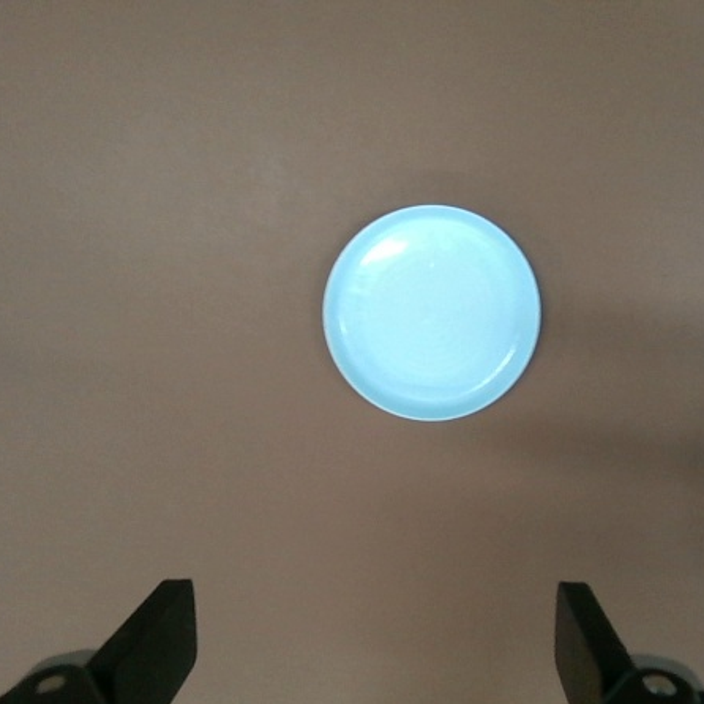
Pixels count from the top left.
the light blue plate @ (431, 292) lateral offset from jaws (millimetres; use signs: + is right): 25
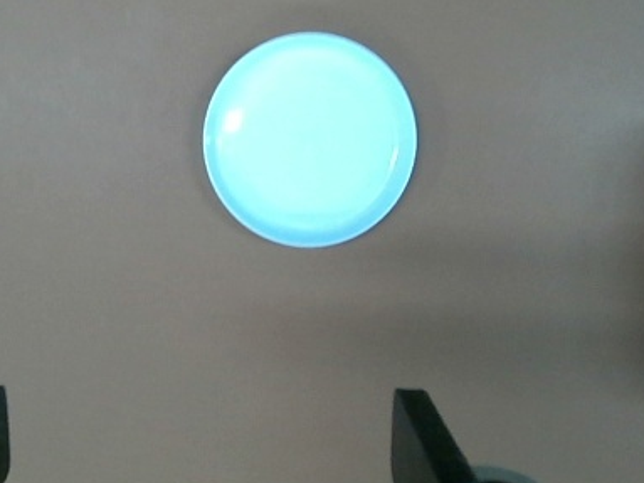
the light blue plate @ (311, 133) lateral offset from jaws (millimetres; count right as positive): 73
